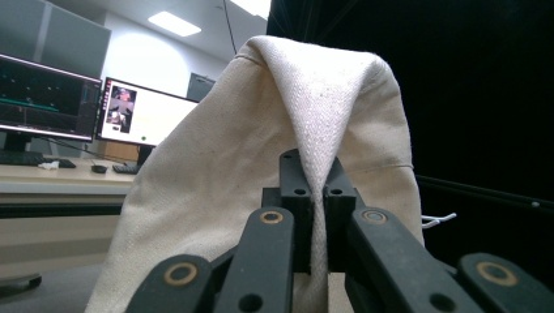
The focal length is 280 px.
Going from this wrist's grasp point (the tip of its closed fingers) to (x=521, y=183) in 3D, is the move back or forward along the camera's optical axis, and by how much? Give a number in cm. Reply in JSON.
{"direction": "forward", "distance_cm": 80.9}

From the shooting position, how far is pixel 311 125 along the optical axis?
0.323 feet

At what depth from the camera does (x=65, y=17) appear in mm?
1658

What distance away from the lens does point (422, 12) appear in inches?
46.84

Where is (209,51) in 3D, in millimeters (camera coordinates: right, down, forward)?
(-1099, -1715, 4603)

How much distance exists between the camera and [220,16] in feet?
13.041

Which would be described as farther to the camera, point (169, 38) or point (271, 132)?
point (169, 38)

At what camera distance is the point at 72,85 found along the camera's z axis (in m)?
1.449

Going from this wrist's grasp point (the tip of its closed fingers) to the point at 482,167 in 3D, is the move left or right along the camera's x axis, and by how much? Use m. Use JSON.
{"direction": "right", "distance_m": 0.727}

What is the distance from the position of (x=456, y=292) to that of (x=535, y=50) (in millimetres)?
1235

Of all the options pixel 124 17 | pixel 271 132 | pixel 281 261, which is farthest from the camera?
pixel 124 17

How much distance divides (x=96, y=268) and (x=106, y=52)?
4.571 ft

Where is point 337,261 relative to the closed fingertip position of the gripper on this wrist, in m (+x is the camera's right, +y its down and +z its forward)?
(0.009, 0.025, -0.027)

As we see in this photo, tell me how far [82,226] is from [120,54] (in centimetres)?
327.1

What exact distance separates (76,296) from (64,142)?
0.853 meters

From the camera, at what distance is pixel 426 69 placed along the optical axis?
1.167m

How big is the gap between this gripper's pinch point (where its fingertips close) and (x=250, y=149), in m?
0.049

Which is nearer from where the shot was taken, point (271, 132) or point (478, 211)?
point (271, 132)

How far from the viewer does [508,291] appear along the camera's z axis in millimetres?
50

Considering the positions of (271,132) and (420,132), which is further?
(420,132)

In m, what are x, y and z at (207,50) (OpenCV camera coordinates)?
(-1.135, -1.727, 4.576)

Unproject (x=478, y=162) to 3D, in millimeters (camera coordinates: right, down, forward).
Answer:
(729, 20, 1018)

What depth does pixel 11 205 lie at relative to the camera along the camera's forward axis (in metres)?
0.848

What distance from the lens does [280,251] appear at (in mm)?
61

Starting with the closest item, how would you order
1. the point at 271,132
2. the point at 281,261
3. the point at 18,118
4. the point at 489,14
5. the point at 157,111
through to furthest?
the point at 281,261
the point at 271,132
the point at 489,14
the point at 18,118
the point at 157,111

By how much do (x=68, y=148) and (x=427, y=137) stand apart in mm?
1916

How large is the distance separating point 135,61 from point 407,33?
3769 mm
